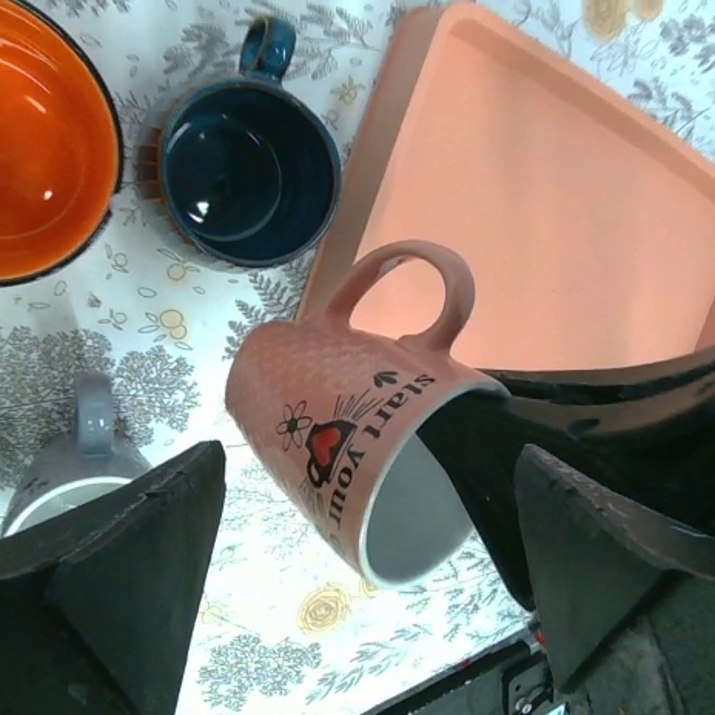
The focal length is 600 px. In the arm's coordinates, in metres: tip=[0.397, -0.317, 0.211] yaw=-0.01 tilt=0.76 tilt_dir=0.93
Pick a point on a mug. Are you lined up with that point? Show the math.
Mug: pixel (328, 399)
Spot straight below the gripper: (352, 443)
Offset right in the image ≈ 0.001 m
Offset up in the image ≈ 0.007 m
Image right, in the arm's axes = (cos(yaw), sin(yaw)) = (cos(-0.01), sin(-0.01)) = (1.000, -0.010)
Image up, in the arm's axes = (-sin(yaw), cos(yaw)) = (0.010, 1.000)
Move = offset right · image right + offset up · image up = 0.001 · (1.000, -0.010) + 0.007 · (0.010, 1.000) = (0.001, 0.007) m
Target = tip + move = (0.397, -0.317) + (0.001, 0.007) = (0.398, -0.310) m
Distance to move = √(0.001² + 0.007²) = 0.007 m
Lined up (within 0.02 m)? 0.007 < 0.02, so yes
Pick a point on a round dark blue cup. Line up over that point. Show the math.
Round dark blue cup: pixel (245, 157)
Spot straight below the gripper: (352, 443)
Offset right in the image ≈ 0.032 m, after correcting for the viewing angle (in raw pixels, the point is left of the landing spot)
Offset up in the image ≈ 0.082 m
Image right, in the arm's axes = (cos(yaw), sin(yaw)) = (cos(-0.01), sin(-0.01)) = (1.000, -0.010)
Image up, in the arm's axes = (-sin(yaw), cos(yaw)) = (0.010, 1.000)
Move = offset right · image right + offset up · image up = 0.032 · (1.000, -0.010) + 0.082 · (0.010, 1.000) = (0.033, 0.082) m
Target = tip + move = (0.397, -0.317) + (0.033, 0.082) = (0.430, -0.235) m
Distance to move = √(0.033² + 0.082²) = 0.088 m
Already lined up (within 0.02 m)? 0.088 ≥ 0.02, so no
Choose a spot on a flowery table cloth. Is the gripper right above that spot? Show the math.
Flowery table cloth: pixel (298, 647)
Spot straight below the gripper: (352, 443)
Offset right in the image ≈ 0.058 m, after correcting for the viewing angle (in raw pixels, the point is left of the landing spot)
Offset up in the image ≈ -0.227 m
Image right, in the arm's axes = (cos(yaw), sin(yaw)) = (cos(-0.01), sin(-0.01)) = (1.000, -0.010)
Image up, in the arm's axes = (-sin(yaw), cos(yaw)) = (0.010, 1.000)
Move = offset right · image right + offset up · image up = 0.058 · (1.000, -0.010) + (-0.227) · (0.010, 1.000) = (0.056, -0.228) m
Target = tip + move = (0.397, -0.317) + (0.056, -0.228) = (0.453, -0.545) m
Distance to move = √(0.056² + (-0.228)²) = 0.235 m
Lined up (within 0.02 m)? 0.235 ≥ 0.02, so no
